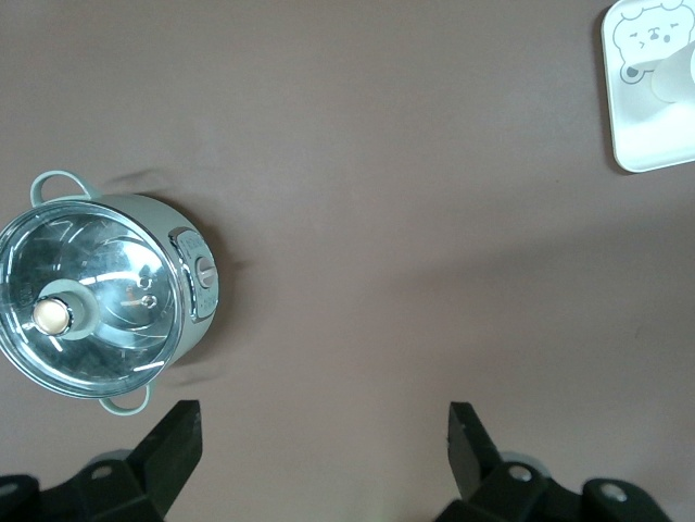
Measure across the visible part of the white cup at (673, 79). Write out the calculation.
Physical size ≈ 5.8 cm
Endpoints: (673, 53), (673, 101)
Size in pixels = 101 − 53 = 48 px
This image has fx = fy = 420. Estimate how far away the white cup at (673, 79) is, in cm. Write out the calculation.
Distance = focal length × physical size ÷ size in pixels = 420 × 5.8 ÷ 48 = 50.8 cm
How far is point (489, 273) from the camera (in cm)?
60.9
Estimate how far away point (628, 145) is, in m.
0.57
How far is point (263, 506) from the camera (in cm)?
68.8
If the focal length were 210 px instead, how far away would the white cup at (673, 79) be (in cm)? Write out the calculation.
Distance = focal length × physical size ÷ size in pixels = 210 × 5.8 ÷ 48 = 25.4 cm
